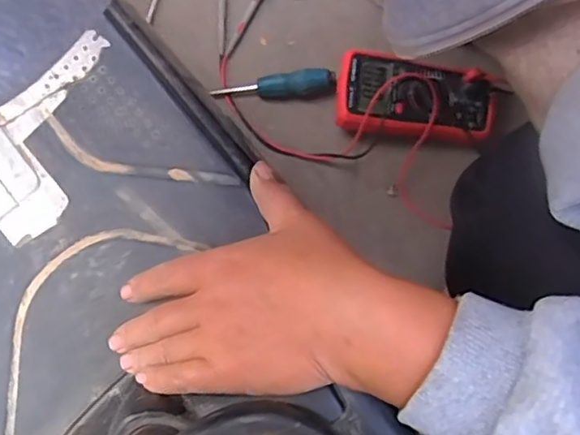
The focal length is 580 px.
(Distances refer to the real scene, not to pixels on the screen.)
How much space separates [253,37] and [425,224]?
31.5cm

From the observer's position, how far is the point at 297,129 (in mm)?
702

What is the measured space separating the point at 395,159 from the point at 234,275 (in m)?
0.42

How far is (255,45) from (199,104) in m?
0.36

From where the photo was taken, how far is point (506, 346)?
0.27 meters

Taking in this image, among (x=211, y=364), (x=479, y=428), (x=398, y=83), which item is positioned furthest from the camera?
(x=398, y=83)

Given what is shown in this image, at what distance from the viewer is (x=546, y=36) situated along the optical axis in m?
0.29

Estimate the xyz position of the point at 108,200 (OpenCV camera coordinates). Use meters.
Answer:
(-0.120, -0.011, 0.379)

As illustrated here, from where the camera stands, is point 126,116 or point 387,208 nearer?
point 126,116

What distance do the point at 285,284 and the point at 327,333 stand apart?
3.2 centimetres

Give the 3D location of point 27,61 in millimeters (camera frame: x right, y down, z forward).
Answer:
(-84, -50, 184)

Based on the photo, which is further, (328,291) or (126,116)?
(126,116)

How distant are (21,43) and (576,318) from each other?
0.25 m

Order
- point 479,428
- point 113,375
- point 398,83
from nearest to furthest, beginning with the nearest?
point 479,428
point 113,375
point 398,83

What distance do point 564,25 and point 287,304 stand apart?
187mm

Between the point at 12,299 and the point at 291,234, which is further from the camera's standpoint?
the point at 12,299

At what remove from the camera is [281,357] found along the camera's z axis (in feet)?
0.95

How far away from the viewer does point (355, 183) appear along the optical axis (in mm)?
693

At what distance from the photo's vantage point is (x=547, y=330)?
0.849ft

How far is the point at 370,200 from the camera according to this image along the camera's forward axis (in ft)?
2.28

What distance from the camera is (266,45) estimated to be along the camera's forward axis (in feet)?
2.40

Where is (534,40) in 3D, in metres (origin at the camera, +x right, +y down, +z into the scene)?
(0.121, -0.088, 0.293)

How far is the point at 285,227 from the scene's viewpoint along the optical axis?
1.077 feet
